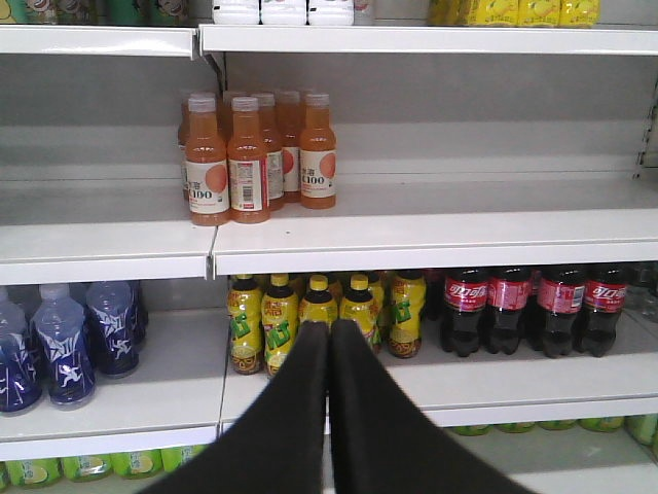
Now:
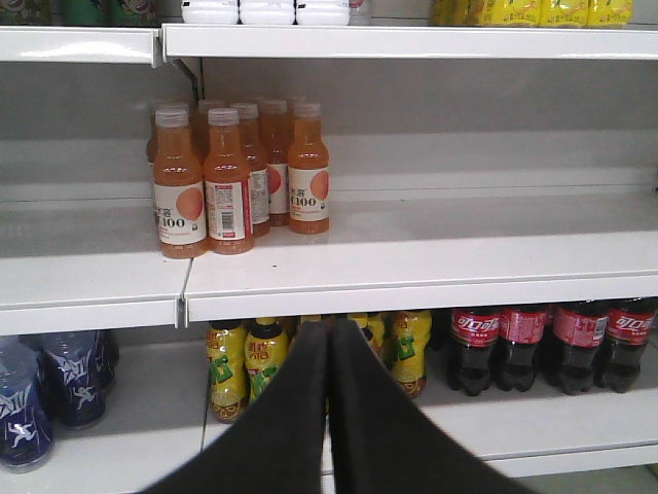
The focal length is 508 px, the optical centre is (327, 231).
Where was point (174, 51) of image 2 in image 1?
[208, 47]
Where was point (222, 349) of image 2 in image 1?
[241, 307]
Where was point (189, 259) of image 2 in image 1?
[215, 227]
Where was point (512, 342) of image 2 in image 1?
[499, 308]
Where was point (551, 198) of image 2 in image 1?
[538, 182]
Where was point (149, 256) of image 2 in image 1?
[180, 224]
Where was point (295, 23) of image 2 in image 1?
[307, 23]
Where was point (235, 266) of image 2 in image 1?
[254, 232]
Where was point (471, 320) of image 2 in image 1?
[461, 288]
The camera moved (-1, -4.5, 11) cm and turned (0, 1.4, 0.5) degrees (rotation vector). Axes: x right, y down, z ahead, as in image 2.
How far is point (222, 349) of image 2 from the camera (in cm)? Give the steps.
Match in image 1: (241, 307)
Lens distortion: small
With the camera's turn undone = (241, 307) rotated by (0, -1.4, -0.5) degrees = (229, 308)
Disparity in y = 308 − 349 = -41 px
Pixels from centre = 308 − 231 = 77 px
Depth = (focal length × move down − pixels from centre × move ahead) ÷ disparity = (508 × (-4.5) − 77 × 11) ÷ (-41) = (-2286 − 847) ÷ (-41) = -3133 ÷ (-41) = 76.4 cm
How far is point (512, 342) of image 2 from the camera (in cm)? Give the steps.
Match in image 1: (499, 308)
Lens distortion: small
With the camera's turn undone = (499, 308) rotated by (0, -1.4, -0.5) degrees = (486, 306)
Disparity in y = 306 − 342 = -36 px
Pixels from centre = 306 − 231 = 75 px
Depth = (focal length × move down − pixels from centre × move ahead) ÷ disparity = (508 × (-4.5) − 75 × 11) ÷ (-36) = (-2286 − 825) ÷ (-36) = -3111 ÷ (-36) = 86.4 cm
